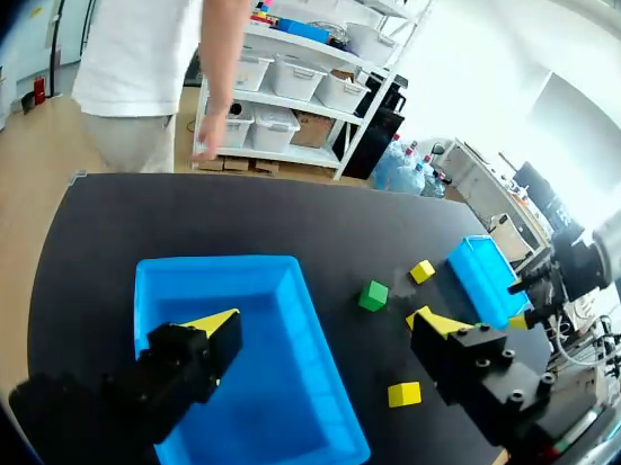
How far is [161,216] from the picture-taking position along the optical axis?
0.973 feet

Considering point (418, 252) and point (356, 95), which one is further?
point (356, 95)

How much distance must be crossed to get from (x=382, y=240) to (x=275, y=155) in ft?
4.218

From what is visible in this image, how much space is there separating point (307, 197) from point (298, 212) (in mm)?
51

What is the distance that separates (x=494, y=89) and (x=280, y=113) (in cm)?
276.9

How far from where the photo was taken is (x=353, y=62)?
3.783ft

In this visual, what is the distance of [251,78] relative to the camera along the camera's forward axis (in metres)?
1.105

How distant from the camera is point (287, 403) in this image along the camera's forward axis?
0.684 feet

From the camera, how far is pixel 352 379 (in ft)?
0.815

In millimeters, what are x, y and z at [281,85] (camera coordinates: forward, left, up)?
(1200, 186, 868)

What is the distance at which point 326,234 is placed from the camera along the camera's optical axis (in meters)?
0.399

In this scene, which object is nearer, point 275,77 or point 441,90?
point 275,77

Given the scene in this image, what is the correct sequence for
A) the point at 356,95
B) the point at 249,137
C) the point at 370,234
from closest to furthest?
1. the point at 370,234
2. the point at 356,95
3. the point at 249,137

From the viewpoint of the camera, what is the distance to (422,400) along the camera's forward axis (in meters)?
0.247

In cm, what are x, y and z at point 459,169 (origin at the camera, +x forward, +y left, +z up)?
(276.4, -206.9, 88.3)

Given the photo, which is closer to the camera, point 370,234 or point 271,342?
point 271,342

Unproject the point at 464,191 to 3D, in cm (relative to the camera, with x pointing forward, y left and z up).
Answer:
(276.0, -213.6, 56.0)

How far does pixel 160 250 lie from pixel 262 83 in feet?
4.631

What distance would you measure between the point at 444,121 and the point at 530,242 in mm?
1710

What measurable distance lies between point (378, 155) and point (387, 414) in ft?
6.294

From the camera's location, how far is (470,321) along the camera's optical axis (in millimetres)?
382

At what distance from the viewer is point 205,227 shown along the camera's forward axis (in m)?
0.317

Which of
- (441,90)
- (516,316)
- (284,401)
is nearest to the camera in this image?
(284,401)
